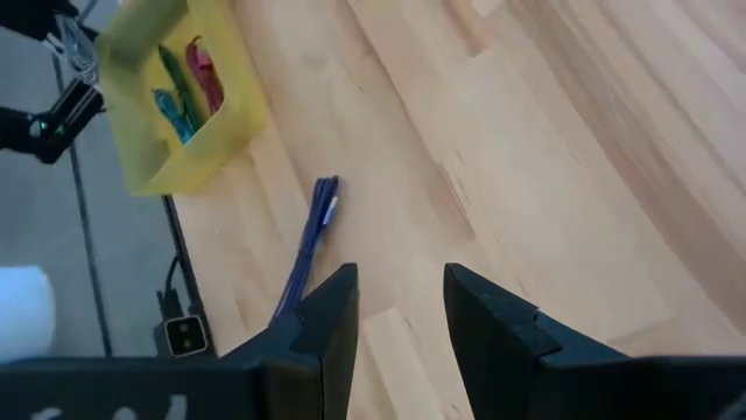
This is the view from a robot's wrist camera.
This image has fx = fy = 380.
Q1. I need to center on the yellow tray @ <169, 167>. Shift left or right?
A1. left

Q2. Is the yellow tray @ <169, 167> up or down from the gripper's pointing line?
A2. down

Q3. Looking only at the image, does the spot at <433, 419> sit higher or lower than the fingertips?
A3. lower

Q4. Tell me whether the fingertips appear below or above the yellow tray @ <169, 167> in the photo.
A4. below

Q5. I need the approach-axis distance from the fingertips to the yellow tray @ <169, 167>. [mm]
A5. roughly 314mm

